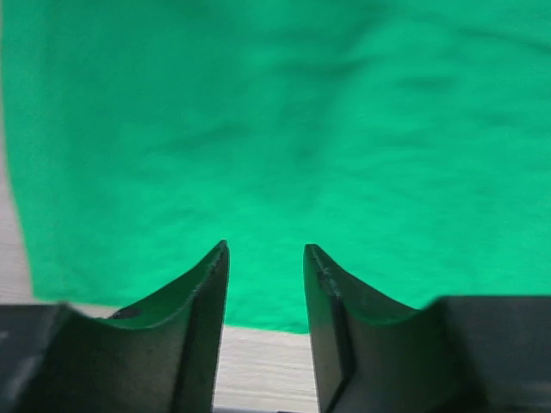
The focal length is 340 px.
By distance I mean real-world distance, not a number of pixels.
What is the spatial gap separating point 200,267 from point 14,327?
86 millimetres

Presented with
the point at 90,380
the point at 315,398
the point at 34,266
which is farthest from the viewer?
the point at 315,398

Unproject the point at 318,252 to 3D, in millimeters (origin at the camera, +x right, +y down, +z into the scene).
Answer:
(17, 18, 135)

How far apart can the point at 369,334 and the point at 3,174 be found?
0.204 meters

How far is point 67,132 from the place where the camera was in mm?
166

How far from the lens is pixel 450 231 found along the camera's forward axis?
0.212 metres

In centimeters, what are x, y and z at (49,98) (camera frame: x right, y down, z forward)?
(-10.6, -5.1, 15.6)

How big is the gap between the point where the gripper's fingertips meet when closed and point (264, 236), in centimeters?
5.7

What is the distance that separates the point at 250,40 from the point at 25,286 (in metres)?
0.211

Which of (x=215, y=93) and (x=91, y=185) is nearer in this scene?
(x=215, y=93)

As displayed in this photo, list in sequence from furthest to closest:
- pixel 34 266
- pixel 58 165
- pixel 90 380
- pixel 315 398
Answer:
pixel 315 398 → pixel 34 266 → pixel 58 165 → pixel 90 380

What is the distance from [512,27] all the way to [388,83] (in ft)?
0.186

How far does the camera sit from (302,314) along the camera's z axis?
0.811ft

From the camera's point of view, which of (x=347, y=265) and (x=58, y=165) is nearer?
(x=58, y=165)

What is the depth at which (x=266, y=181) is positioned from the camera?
0.186m

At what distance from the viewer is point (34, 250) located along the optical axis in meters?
0.204

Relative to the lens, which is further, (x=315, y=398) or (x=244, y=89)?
(x=315, y=398)

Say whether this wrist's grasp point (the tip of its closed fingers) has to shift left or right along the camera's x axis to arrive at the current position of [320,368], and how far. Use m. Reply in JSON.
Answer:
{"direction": "right", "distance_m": 0.018}

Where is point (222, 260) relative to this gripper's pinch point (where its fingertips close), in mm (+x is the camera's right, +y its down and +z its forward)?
(-18, 3, -14)

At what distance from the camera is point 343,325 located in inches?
3.02

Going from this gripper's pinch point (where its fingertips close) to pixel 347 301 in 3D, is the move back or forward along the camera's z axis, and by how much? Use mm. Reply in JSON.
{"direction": "back", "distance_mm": 65}

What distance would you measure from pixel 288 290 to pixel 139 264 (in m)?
0.100

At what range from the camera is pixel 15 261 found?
208 mm

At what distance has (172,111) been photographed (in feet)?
0.533

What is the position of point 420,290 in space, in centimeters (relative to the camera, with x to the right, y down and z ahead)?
(10.3, 5.9, 24.0)

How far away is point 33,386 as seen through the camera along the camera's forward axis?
0.107ft

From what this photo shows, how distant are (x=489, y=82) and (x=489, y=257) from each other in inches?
4.79
